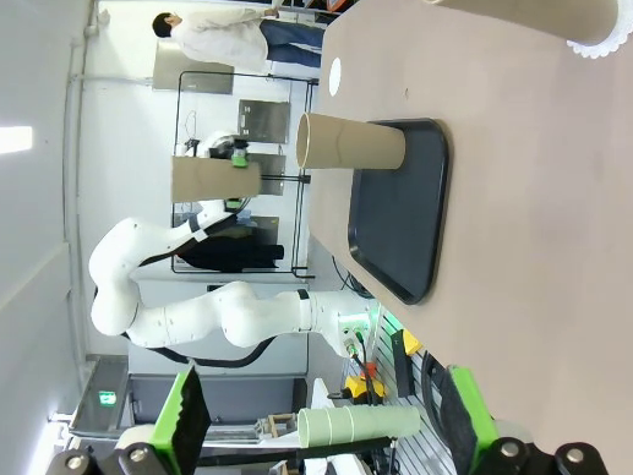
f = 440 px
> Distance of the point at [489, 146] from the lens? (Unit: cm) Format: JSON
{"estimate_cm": 46.8}
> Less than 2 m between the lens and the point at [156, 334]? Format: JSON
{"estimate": true}
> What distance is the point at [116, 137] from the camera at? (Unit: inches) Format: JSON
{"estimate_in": 156.4}
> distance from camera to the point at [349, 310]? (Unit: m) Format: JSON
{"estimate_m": 1.128}
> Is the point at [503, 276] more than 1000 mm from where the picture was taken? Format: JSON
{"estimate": false}
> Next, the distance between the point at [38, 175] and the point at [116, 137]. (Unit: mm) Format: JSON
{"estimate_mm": 1020}
